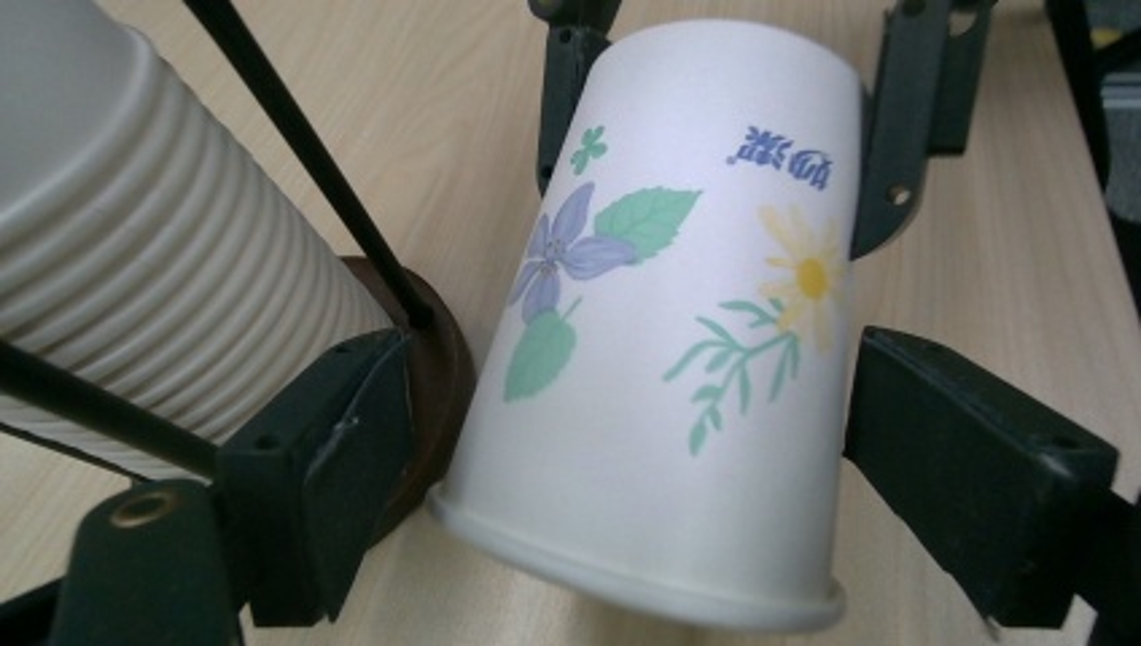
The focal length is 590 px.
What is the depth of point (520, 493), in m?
0.076
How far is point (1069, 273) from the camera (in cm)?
17.4
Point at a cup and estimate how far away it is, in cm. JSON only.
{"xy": [644, 477], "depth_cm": 7.2}
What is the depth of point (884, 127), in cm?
8.9
